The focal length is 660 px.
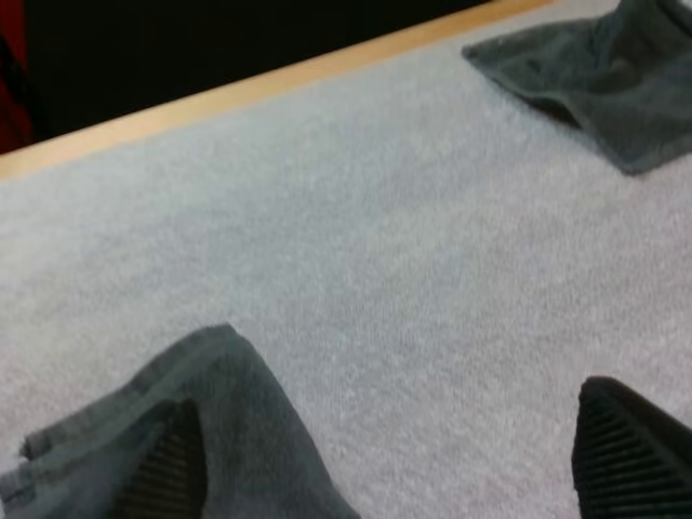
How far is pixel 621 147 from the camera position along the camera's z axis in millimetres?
490

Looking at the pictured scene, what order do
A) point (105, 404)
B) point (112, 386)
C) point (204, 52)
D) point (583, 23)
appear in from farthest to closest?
point (204, 52)
point (583, 23)
point (112, 386)
point (105, 404)

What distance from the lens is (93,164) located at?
0.596 m

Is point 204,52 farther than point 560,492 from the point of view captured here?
Yes

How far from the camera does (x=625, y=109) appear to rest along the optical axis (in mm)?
502

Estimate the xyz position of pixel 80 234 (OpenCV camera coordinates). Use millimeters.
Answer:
(-221, -30, 525)

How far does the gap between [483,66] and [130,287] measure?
37.2cm

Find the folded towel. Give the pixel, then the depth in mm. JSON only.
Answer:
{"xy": [217, 423], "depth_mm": 323}

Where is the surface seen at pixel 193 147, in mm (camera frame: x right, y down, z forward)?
(-151, -112, 595)

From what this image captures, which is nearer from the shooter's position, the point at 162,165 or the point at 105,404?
the point at 105,404

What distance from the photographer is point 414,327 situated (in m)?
0.411

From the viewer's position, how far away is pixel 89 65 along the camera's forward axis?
3.416 feet

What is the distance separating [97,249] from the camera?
0.508 m

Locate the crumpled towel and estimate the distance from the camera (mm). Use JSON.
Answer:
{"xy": [589, 70], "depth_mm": 559}

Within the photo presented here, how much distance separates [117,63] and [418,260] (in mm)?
782

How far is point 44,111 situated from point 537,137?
0.893 metres

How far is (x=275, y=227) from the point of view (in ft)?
1.635

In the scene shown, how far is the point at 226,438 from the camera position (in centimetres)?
31.7

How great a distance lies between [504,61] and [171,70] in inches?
23.99
